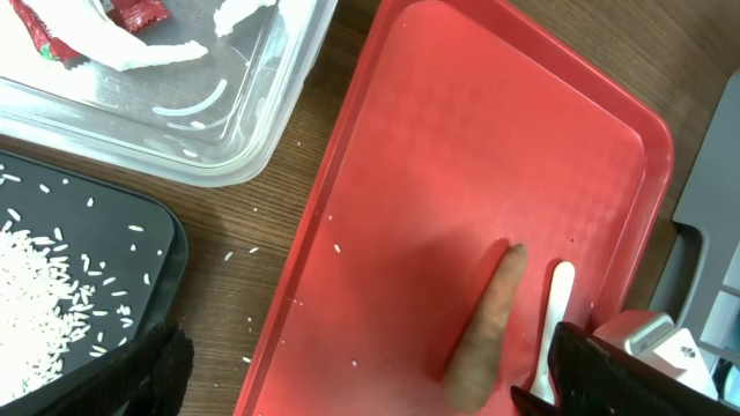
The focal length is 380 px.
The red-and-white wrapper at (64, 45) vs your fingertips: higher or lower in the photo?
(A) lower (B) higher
(B)
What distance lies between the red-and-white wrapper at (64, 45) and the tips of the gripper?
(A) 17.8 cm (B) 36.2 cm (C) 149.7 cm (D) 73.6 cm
(A)
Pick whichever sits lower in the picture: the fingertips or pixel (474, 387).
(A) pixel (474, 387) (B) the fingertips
(A)
